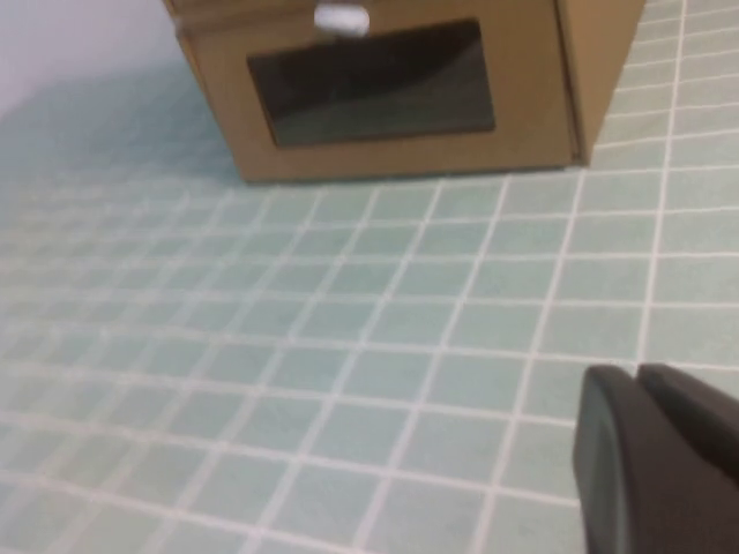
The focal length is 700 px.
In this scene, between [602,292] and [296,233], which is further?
[296,233]

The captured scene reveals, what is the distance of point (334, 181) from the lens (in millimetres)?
544

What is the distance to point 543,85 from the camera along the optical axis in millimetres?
420

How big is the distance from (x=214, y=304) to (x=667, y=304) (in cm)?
27.4

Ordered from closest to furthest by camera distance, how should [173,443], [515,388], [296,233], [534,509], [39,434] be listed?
[534,509] → [515,388] → [173,443] → [39,434] → [296,233]

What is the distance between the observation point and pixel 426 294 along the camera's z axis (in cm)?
40.2

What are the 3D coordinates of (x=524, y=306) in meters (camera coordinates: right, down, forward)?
(0.087, 0.011, 0.369)

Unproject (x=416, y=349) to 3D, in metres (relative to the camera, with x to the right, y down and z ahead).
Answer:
(0.030, 0.034, 0.369)

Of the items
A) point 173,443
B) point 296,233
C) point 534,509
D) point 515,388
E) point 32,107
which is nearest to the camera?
point 534,509

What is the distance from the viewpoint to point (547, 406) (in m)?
0.314

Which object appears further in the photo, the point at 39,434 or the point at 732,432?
the point at 39,434

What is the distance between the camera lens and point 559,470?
0.941 feet

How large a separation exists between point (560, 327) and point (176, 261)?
0.296m

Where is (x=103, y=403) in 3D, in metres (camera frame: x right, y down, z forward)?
(-0.151, 0.070, 0.413)

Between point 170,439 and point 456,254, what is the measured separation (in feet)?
0.640

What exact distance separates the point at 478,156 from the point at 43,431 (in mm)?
322

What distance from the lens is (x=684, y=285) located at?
347 millimetres

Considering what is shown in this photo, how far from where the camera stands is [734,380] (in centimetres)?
29.6

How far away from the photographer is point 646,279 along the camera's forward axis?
1.176ft

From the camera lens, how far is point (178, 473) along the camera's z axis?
0.350m

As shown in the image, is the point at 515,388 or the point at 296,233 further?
the point at 296,233

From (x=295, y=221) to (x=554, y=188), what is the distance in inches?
7.31

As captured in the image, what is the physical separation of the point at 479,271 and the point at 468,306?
30mm
